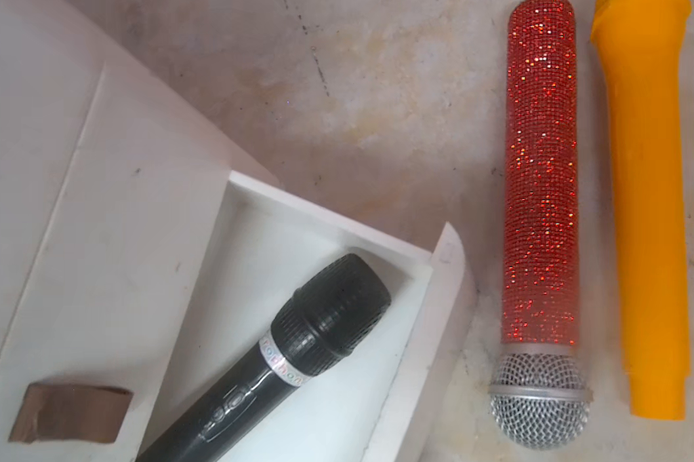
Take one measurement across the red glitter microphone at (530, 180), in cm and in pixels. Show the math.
Actual span ≈ 23.6 cm
Opposite edges: (523, 1), (542, 449)
Span in the image = √((542 − 523)² + (449 − 1)²) = 448 px
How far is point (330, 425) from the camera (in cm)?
27.5
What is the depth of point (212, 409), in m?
0.251
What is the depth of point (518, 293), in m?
0.231
